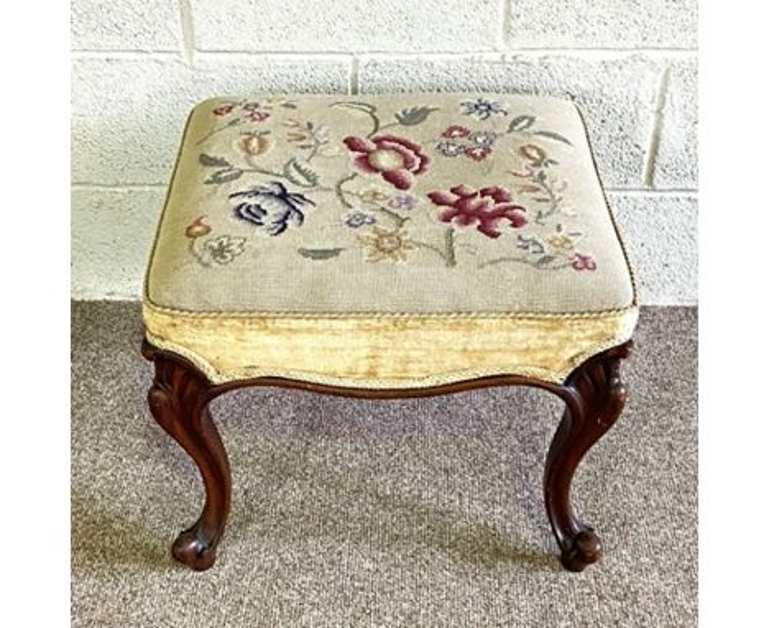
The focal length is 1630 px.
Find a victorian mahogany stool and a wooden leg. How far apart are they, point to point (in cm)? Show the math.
Victorian mahogany stool: pixel (385, 272), depth ≈ 175.8 cm
Wooden leg: pixel (199, 443), depth ≈ 189.7 cm
Difference across the image ≈ 29.2 cm
Depth difference = 189.7 - 175.8 = 13.9 cm
Total distance = sqrt(difference across the image^2 + depth difference^2) = sqrt(29.2^2 + 13.9^2) = 32.3 cm
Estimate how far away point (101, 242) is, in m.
2.333
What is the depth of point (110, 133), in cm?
220.5
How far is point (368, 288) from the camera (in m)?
1.750
